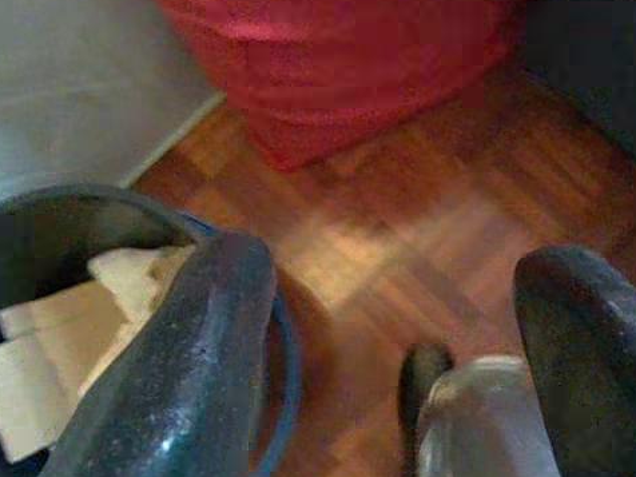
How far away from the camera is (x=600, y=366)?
0.224ft

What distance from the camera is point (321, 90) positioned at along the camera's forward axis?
0.586 meters

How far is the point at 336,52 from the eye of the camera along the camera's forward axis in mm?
542

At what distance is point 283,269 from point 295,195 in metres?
0.099

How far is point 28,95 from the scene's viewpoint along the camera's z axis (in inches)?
20.42

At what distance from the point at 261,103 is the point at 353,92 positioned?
0.118 m

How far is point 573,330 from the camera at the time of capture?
3.02 inches

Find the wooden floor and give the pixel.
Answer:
[462, 210]

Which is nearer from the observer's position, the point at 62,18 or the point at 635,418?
the point at 635,418

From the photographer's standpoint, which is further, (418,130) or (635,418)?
(418,130)

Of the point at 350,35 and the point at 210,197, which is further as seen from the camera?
the point at 210,197

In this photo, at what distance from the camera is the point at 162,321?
0.069 meters

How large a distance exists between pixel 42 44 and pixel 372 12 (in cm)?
30.0

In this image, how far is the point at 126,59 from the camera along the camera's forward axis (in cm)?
56.3

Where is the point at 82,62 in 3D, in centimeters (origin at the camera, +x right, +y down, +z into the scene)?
(-22.8, -17.1, 53.2)

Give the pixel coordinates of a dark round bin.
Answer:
(8,218)

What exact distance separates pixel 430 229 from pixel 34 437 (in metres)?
0.480

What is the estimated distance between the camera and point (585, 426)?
73 mm

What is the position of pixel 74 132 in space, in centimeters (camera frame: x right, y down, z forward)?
(-26.1, -11.3, 59.0)
